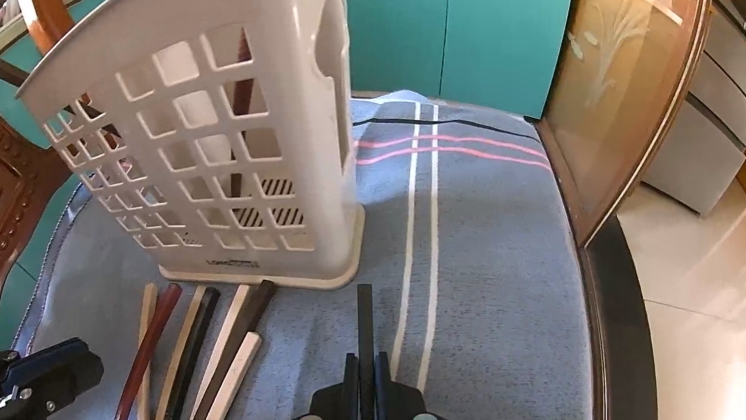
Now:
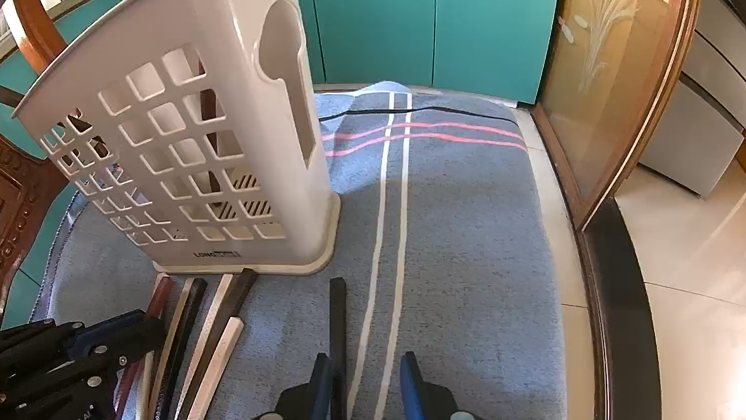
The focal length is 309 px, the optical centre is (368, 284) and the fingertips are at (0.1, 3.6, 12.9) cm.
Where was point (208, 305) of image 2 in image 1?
[222, 317]
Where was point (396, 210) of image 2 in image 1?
[426, 226]
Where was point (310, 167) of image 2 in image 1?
[344, 175]
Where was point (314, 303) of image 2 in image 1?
[339, 320]
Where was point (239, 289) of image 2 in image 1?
[257, 302]
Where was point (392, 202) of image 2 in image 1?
[421, 217]
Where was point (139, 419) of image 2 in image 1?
out of view
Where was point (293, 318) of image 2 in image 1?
[316, 336]
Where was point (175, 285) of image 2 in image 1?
[184, 293]
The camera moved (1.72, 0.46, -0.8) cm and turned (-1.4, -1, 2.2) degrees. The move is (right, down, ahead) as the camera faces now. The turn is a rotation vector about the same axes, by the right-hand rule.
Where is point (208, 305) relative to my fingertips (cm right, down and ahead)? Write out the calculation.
Same point in image 1: (222, 317)
Lens distortion: too large to triangulate
Depth by eye ≈ 16.1 cm
Right of the camera ≈ -9.2 cm
Down from the camera ≈ 1.2 cm
Offset = (right, down, depth) − fingertips = (-9.2, 1.2, 16.1) − (0.1, 3.6, 12.9) = (-9.3, -2.4, 3.2) cm
Between the fingers? no
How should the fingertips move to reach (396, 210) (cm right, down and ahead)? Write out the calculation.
Same point in image 1: (426, 226)
Lens distortion: small
Without the rotation = (426, 226) rotated by (1.4, 1, -2.2) degrees = (429, 216)
Shift in x = 429 − 396 = 33 px
Pixels from centre = 429 − 368 = 61 px
Depth = (focal length × move right − pixels from centre × move ahead) / shift = (309 × 1.72 − 61 × (-0.8)) / 33 = (531.48 − (-48.8)) / 33 = 580.28 / 33 = 17.6 cm
Right of the camera = (x − centre x) × depth / focal length = (396 − 368) × 17.6 / 309 = 1.6 cm
Down from the camera = (y − centre y) × depth / focal length = (210 − 284) × 17.6 / 309 = -4.2 cm
Offset = (right, down, depth) − fingertips = (1.6, -4.2, 17.6) − (0.1, 3.6, 12.9) = (1.5, -7.8, 4.7) cm
Between the fingers? no
